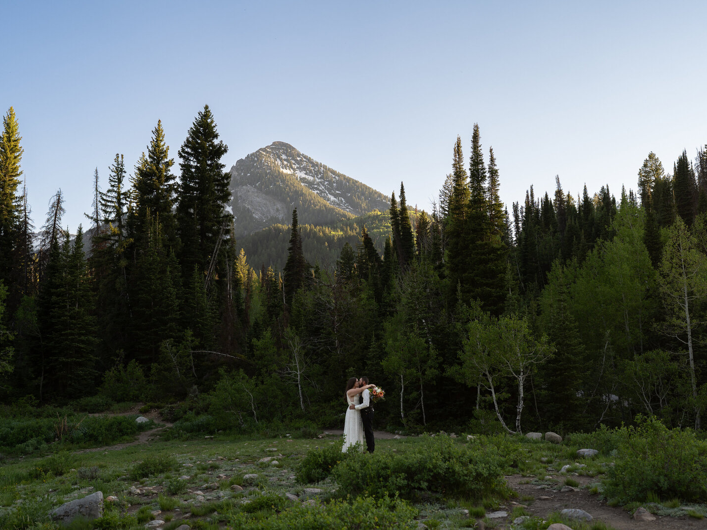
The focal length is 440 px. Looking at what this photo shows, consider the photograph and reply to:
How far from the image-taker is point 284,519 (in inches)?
195

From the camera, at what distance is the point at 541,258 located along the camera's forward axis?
2857 inches

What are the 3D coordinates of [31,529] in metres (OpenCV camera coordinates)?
(-4.42, 3.63, 6.05)

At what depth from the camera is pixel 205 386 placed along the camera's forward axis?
1343 inches

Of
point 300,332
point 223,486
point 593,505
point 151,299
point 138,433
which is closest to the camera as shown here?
point 593,505

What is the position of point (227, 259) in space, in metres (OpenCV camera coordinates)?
(-14.00, -0.65, 48.79)

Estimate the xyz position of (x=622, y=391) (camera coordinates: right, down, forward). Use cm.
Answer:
(1749, 820, 2835)

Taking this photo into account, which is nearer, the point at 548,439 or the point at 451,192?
the point at 548,439

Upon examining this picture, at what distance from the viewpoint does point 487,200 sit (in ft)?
124

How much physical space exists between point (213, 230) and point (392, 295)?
23.9m

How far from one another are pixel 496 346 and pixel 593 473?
12.8 m

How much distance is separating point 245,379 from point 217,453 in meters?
11.9

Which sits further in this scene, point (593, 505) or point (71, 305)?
point (71, 305)

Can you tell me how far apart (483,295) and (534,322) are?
5.79m

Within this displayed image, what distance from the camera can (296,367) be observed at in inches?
1066

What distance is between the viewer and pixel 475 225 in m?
36.4

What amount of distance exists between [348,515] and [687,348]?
112 feet

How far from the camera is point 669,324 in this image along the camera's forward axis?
97.2ft

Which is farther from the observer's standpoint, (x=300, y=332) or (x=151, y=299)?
(x=151, y=299)

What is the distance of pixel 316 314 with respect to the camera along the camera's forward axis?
1306 inches

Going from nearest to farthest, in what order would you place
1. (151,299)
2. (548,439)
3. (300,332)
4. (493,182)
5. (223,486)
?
(223,486)
(548,439)
(300,332)
(151,299)
(493,182)

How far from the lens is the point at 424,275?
3327cm

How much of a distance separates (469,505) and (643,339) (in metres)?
33.6
